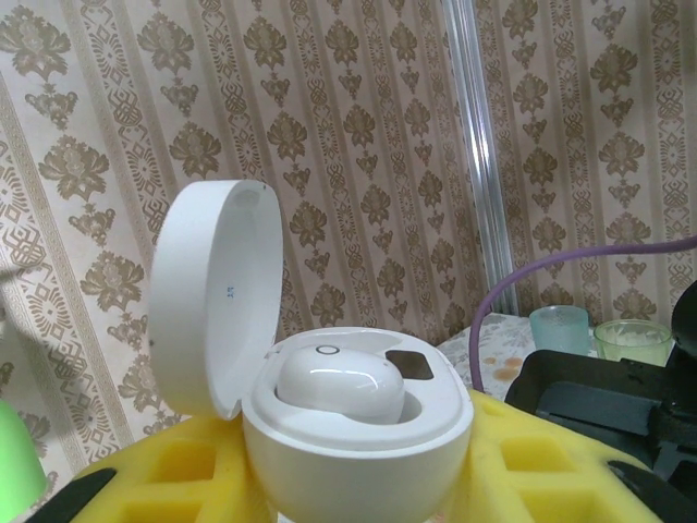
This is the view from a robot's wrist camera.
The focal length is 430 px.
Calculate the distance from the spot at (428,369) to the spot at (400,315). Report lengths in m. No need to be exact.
~0.71 meters
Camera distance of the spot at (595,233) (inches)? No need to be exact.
~30 inches
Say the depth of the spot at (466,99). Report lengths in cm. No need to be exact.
~86 centimeters
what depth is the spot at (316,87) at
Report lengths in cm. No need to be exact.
~67 centimeters
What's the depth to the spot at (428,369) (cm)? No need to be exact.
~8 centimeters
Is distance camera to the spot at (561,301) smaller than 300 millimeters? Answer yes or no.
no
